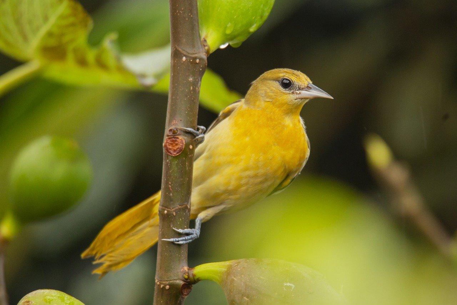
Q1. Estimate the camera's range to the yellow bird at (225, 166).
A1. 50.5 centimetres

